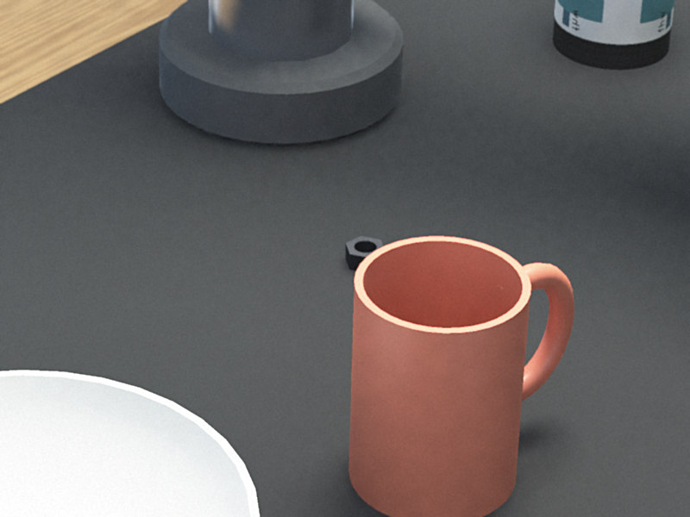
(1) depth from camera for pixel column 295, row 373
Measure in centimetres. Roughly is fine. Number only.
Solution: 94
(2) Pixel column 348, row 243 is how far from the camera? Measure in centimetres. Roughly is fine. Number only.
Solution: 101
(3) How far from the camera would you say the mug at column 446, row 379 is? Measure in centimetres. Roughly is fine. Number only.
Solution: 82
